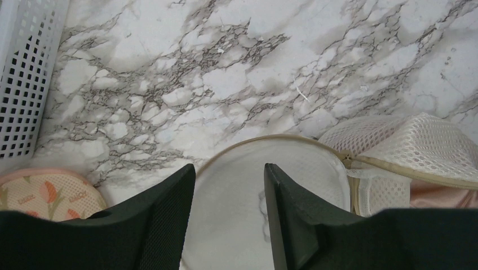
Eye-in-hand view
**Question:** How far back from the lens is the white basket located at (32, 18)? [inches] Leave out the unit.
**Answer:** 11

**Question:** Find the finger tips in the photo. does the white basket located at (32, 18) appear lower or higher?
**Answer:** higher

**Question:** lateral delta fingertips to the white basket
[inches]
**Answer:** left 9

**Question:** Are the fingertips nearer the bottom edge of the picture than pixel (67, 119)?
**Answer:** yes

